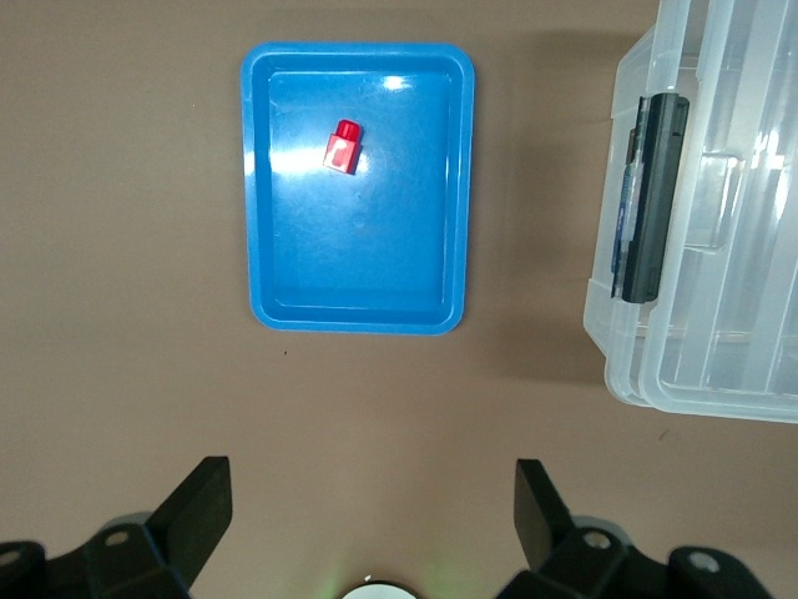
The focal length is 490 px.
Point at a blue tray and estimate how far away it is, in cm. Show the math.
Location: (358, 252)
Opposite edges: (355, 331), (358, 44)
Apparent span = sqrt((358 - 355)**2 + (331 - 44)**2) = 287 px
Real span ~ 33.0 cm
Depth = focal length * real span / apparent span = 490 * 33.0 / 287 = 56.3 cm
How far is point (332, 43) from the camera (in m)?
0.53
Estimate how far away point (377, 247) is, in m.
0.61
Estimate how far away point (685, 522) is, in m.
0.68
